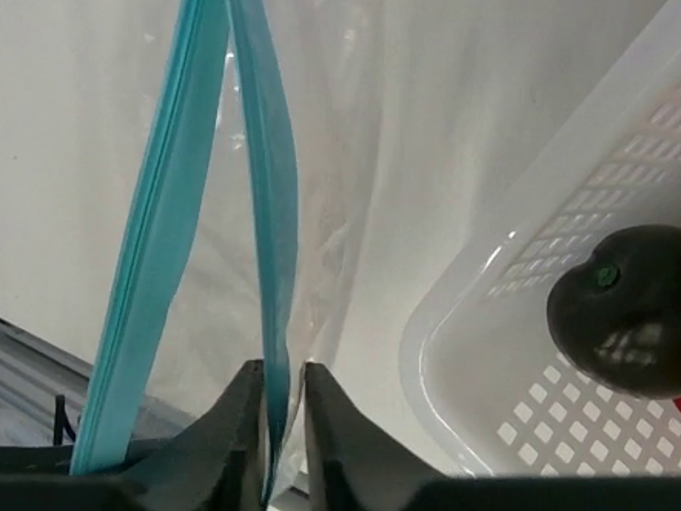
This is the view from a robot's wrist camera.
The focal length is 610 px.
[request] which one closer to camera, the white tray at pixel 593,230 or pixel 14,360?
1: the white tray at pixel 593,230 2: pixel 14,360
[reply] 1
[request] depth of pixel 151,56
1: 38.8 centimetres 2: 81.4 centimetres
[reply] 1
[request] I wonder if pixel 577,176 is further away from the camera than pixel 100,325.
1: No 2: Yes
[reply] 1
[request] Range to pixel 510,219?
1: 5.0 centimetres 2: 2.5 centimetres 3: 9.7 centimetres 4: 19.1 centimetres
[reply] 4
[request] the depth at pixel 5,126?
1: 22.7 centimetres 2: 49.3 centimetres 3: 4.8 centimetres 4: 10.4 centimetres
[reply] 2
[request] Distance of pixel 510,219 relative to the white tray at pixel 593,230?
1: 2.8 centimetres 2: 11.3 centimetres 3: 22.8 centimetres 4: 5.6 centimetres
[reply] 4
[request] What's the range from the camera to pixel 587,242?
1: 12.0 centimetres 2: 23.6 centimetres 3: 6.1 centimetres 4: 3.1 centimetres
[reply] 2
